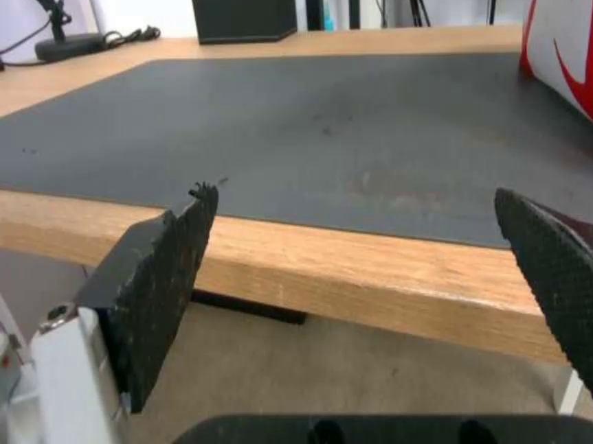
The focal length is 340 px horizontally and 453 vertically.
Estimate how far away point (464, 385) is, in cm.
97.4
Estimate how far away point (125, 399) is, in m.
0.07
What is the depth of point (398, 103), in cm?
36.5
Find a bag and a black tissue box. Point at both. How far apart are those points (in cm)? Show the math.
Bag: pixel (591, 19), depth ≈ 23.0 cm
Black tissue box: pixel (253, 10), depth ≈ 71.1 cm
Offset across the image ≈ 40.0 cm
Depth offset = 71.1 - 23.0 = 48.1 cm
Straight-line distance = √(offset across the image² + depth offset²) = √(40.0² + 48.1²) = 62.6 cm
